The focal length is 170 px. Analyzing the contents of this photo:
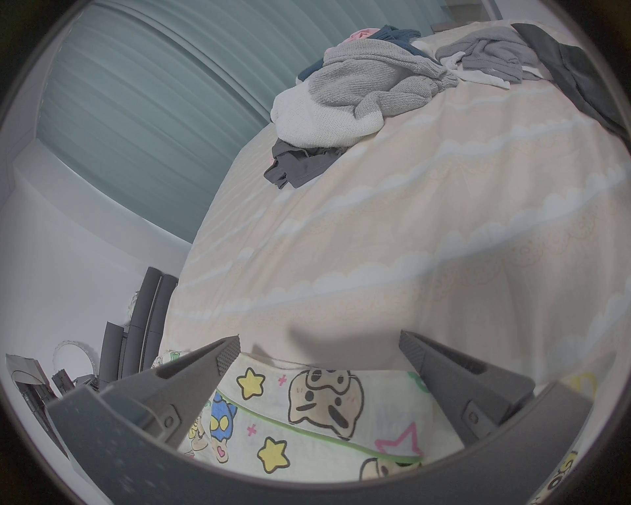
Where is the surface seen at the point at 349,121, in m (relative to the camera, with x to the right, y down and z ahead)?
(0.039, -0.150, 0.163)

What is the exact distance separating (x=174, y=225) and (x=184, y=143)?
0.967m

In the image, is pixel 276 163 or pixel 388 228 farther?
pixel 276 163

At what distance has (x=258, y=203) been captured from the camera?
285 mm

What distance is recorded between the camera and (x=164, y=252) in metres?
1.442

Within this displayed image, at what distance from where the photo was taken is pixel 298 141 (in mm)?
198

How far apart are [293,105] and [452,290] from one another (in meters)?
0.263

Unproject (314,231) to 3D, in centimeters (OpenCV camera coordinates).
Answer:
(-0.1, -2.0, 15.8)

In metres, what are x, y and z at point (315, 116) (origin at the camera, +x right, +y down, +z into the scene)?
(0.000, -0.162, 0.169)

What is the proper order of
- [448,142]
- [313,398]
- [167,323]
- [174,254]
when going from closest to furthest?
[313,398], [448,142], [167,323], [174,254]

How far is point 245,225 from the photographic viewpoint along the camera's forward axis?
276 millimetres

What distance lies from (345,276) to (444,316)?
2.63 inches

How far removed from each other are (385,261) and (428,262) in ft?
0.088

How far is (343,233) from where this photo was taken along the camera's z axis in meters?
0.136

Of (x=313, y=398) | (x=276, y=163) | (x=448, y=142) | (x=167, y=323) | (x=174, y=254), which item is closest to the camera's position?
(x=313, y=398)

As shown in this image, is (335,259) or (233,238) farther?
(233,238)

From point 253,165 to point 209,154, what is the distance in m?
0.961

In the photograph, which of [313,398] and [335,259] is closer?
[313,398]

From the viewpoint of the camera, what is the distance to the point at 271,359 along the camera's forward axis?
0.122 m

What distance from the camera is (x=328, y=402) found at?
0.079 m

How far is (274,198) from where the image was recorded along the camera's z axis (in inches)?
9.93

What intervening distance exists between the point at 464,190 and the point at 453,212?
0.021m

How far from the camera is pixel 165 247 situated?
1466mm
